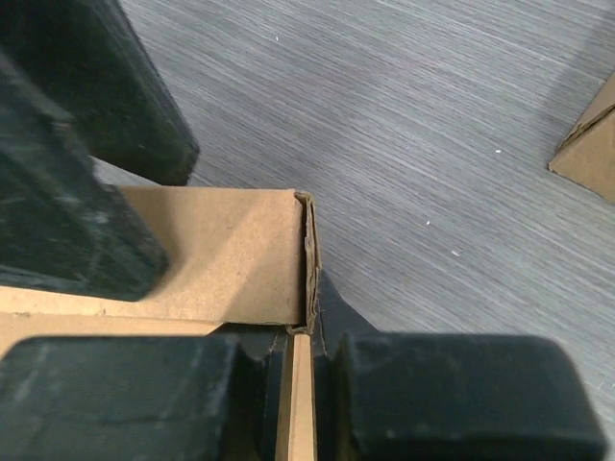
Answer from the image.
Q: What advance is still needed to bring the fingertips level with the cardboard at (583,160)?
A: 6.4 centimetres
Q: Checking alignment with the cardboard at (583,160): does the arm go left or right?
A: right
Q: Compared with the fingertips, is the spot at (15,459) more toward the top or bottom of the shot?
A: bottom
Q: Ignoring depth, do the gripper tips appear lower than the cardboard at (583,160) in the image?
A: yes
